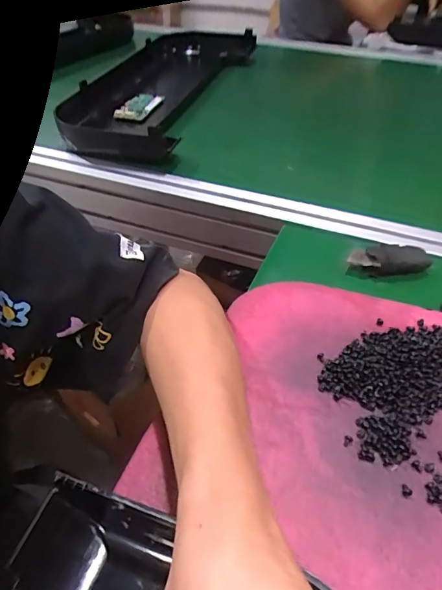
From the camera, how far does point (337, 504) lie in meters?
0.238

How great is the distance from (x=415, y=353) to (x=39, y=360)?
0.918 feet

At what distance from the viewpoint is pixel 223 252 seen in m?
0.524

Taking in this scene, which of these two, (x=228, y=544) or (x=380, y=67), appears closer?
(x=228, y=544)

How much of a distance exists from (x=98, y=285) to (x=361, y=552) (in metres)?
0.218

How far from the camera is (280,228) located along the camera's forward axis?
0.460 m

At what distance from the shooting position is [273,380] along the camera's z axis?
0.978 feet

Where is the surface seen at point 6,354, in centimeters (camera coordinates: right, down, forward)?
(-14.7, 4.1, 28.7)

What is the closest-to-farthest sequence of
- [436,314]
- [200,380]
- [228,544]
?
1. [228,544]
2. [200,380]
3. [436,314]

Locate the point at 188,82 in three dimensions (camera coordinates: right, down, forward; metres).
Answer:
(-0.069, -0.450, 0.882)

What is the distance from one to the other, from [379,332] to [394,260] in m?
0.088

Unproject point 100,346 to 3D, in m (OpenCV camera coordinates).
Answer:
(-0.089, 0.038, 0.308)

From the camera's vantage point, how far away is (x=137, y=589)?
21.0 cm

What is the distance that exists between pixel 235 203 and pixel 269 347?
214 millimetres

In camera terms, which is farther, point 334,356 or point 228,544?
point 334,356

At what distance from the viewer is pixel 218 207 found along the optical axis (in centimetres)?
48.5

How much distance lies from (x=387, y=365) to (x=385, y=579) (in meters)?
0.130

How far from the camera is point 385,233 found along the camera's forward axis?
43.6cm

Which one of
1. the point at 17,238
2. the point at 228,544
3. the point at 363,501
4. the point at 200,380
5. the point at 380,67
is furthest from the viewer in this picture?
the point at 380,67

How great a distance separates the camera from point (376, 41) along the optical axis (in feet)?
2.925

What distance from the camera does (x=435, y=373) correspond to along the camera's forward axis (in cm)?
29.6

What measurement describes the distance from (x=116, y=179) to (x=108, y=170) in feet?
0.065
